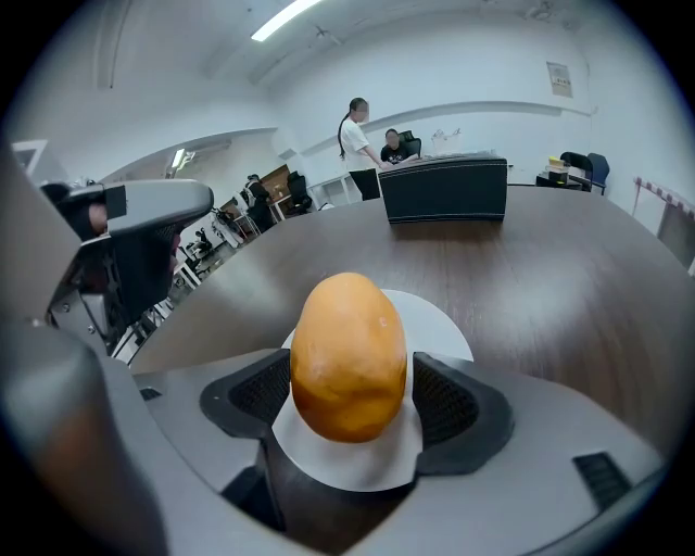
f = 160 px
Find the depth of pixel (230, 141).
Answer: 3.47 meters
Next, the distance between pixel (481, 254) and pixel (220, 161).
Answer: 6.82 meters
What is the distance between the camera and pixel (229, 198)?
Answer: 4.84 meters
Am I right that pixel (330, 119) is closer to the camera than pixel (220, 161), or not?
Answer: yes
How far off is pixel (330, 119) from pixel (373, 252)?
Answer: 3.84 meters
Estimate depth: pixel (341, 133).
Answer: 1.56 meters
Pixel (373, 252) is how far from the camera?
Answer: 0.27 meters
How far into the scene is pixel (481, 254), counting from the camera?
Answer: 0.18 meters
